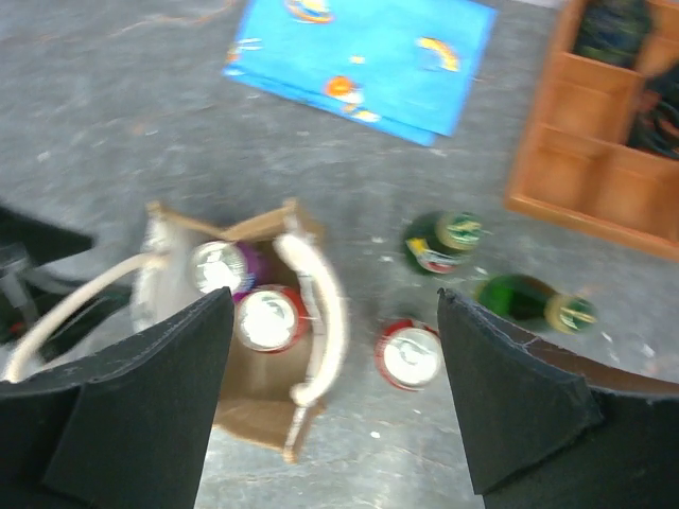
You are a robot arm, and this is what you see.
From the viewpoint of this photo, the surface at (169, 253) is 37.0 centimeters away.
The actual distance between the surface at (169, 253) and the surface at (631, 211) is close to 50.5 centimeters.
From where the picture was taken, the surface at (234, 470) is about 47.9 centimeters away.
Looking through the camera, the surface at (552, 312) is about 30.3 centimeters away.
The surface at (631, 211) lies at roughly 47.5 centimeters from the camera.
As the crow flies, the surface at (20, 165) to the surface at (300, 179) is 36.0 centimeters.
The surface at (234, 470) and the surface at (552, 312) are 39.0 centimeters apart.
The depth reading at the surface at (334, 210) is 49.7 centimeters.
